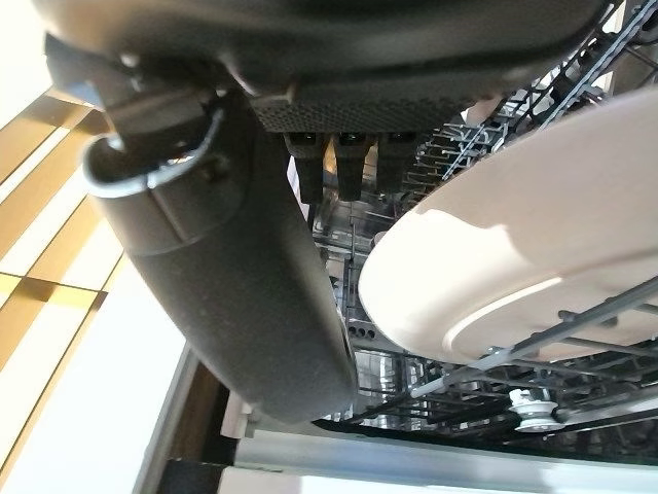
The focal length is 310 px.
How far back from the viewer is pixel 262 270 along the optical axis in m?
0.061

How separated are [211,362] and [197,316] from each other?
1.9 cm

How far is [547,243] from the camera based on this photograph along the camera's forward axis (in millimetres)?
107

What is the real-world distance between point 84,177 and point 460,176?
101 millimetres

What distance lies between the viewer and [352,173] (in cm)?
13.5

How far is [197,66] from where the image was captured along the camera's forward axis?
1.81 inches

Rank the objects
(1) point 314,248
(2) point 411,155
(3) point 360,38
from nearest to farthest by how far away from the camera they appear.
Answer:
1. (3) point 360,38
2. (1) point 314,248
3. (2) point 411,155

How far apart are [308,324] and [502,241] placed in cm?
7.9

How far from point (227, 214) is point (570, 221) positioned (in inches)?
4.25

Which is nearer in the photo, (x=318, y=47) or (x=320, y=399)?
(x=318, y=47)

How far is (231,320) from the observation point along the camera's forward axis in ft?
0.214

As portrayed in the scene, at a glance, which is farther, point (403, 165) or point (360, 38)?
point (403, 165)

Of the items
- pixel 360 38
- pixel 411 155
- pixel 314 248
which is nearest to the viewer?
pixel 360 38

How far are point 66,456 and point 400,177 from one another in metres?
0.158

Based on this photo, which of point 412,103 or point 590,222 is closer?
point 412,103

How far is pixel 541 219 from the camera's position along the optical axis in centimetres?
10.3

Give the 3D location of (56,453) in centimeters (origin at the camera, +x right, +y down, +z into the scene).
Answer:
(-9.7, 7.0, 10.9)

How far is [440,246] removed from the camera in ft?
0.405

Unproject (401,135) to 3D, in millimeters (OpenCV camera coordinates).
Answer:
(22, -36, 92)

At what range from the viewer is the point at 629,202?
0.094 metres

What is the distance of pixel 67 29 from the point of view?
0.130 ft

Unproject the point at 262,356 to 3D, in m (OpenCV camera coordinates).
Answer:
(-0.016, 0.024, 0.075)
